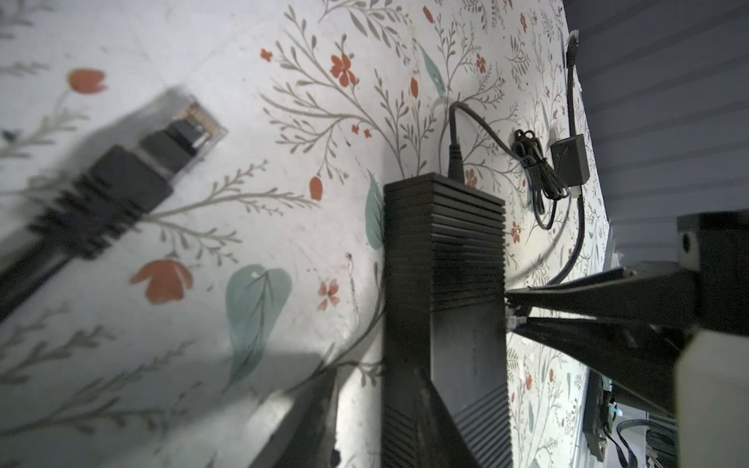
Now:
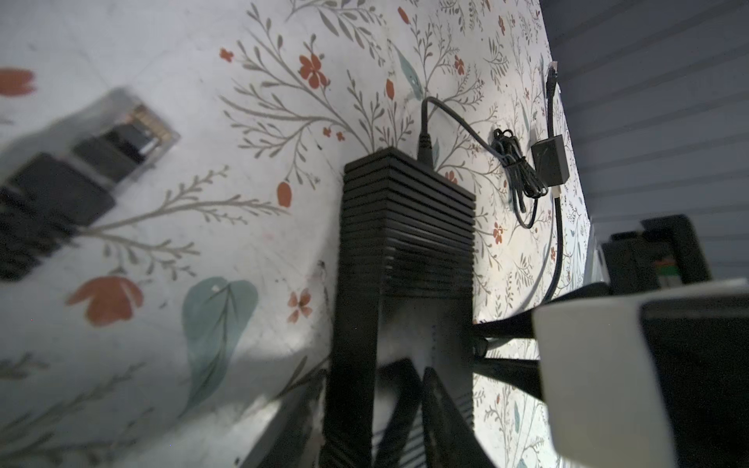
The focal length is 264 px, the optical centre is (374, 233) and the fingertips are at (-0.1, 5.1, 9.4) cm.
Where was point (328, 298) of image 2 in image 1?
[355, 290]
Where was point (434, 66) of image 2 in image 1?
[456, 65]
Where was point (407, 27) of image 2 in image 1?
[432, 26]
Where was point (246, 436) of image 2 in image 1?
[281, 414]
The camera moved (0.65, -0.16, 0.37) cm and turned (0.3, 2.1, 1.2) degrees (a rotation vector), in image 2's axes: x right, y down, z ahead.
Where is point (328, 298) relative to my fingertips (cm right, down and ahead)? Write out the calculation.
Match in image 1: (355, 290)
Lens distortion: small
With the camera's turn undone = (355, 290) rotated by (-0.3, -2.1, -1.2) degrees = (346, 292)
Shift in x = 346 - 328 = 18 px
Pixels from centre = 346 - 374 = -28 px
Depth = (focal length × move right - pixels from centre × move ahead) / shift = (264 × 0.65 - (-28) × 0.37) / 18 = (171.6 - (-10.36)) / 18 = 181.96 / 18 = 10.1 cm
Right of the camera ≈ -1.8 cm
Down from the camera ≈ 2.3 cm
Offset = (right, down, depth) - fingertips = (-1.8, 2.3, 10.1) - (-0.1, 5.1, 9.4) = (-1.7, -2.8, 0.7) cm
Between the fingers? no
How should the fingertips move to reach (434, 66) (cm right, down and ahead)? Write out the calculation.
Match in image 1: (456, 65)
Lens distortion: small
With the camera's turn undone = (456, 65) rotated by (-0.3, -2.1, -1.2) degrees = (442, 67)
Shift in x = 442 - 434 = 8 px, too small to triangulate
Depth by eye ≈ 17.3 cm
Right of the camera ≈ 3.9 cm
Down from the camera ≈ -10.3 cm
Offset = (right, down, depth) - fingertips = (3.9, -10.3, 17.3) - (-0.1, 5.1, 9.4) = (4.0, -15.4, 7.9) cm
Between the fingers? no
